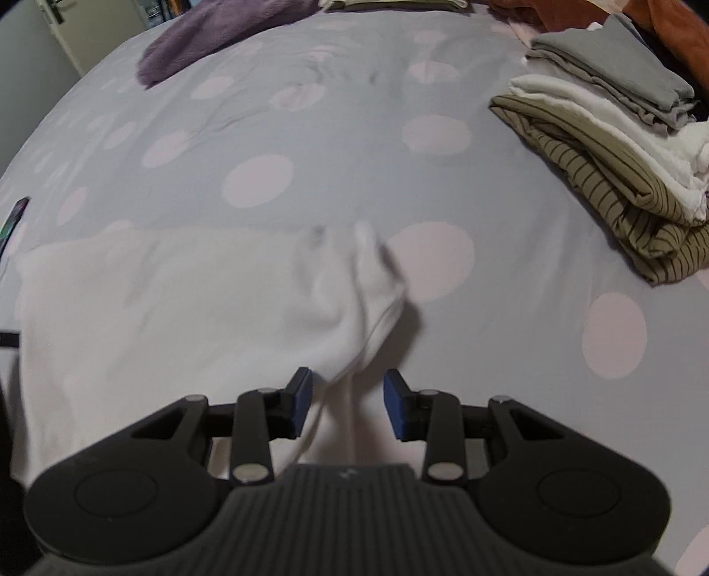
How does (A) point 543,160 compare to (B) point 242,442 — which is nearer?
(B) point 242,442

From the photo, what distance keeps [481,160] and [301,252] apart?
19.9 centimetres

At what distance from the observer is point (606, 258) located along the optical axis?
20.6 cm

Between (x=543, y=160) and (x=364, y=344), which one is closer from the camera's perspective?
(x=364, y=344)

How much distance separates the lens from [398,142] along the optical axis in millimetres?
288

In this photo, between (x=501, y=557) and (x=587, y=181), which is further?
(x=587, y=181)

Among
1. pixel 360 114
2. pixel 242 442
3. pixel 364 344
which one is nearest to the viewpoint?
pixel 242 442

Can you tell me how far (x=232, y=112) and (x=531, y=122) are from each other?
1.147ft

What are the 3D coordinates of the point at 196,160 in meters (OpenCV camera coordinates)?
(-0.169, -0.154, 0.322)

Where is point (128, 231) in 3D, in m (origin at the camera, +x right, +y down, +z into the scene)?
(-0.229, -0.069, 0.286)

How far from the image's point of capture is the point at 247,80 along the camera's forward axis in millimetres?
394

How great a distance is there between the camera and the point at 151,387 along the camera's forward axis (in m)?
0.206

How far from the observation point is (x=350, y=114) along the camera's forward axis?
0.317m

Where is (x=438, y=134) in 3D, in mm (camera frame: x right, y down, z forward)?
(89, -160, 287)

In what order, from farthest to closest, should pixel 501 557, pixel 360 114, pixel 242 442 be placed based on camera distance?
pixel 360 114, pixel 242 442, pixel 501 557

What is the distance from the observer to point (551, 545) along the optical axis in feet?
0.111

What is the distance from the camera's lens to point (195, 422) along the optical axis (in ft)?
0.241

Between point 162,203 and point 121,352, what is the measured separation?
6.47 inches

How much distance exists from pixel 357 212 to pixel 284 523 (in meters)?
0.238

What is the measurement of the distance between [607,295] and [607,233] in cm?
6.3

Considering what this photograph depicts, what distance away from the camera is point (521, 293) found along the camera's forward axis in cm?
20.8

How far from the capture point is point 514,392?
0.597ft

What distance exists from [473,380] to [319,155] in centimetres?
23.7
